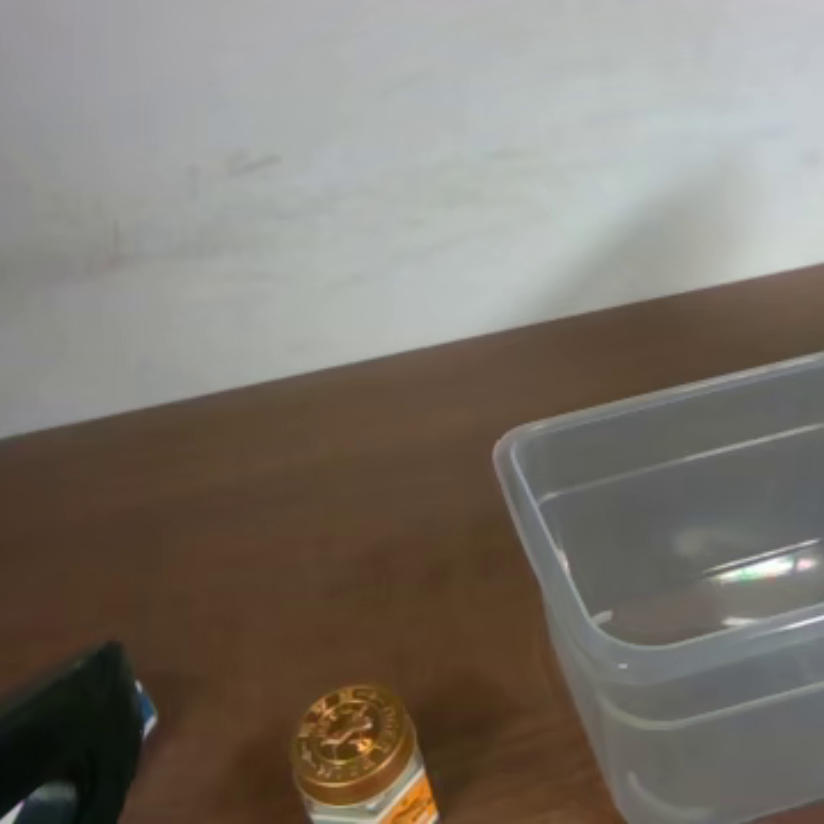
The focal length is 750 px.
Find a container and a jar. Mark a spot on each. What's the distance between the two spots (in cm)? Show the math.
Container: at (783, 506), depth ≈ 34.2 cm
Jar: at (360, 779), depth ≈ 22.7 cm
Gap across the image ≈ 18.6 cm
Depth gap = 34.2 - 22.7 = 11.5 cm
Straight-line distance = sqrt(gap across the image^2 + depth gap^2) = sqrt(18.6^2 + 11.5^2) = 21.9 cm
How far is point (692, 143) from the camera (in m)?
0.607
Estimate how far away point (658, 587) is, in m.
0.346
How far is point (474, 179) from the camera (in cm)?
58.3
